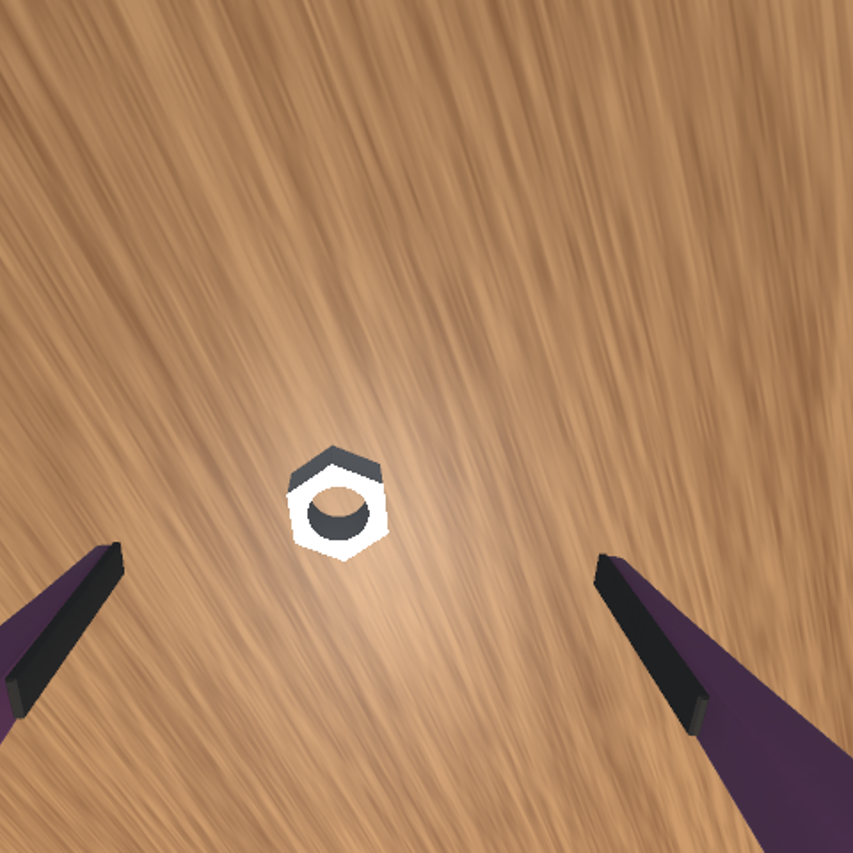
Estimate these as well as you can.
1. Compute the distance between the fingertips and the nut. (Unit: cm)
6.1 cm
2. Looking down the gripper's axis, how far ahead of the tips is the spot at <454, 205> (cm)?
6.1 cm
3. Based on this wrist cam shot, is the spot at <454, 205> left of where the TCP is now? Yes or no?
No
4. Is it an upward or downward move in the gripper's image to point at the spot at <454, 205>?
Up
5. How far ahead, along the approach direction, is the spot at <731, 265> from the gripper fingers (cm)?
6.4 cm
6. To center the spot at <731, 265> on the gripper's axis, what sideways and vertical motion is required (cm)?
Right 9.5 cm, up 4.8 cm
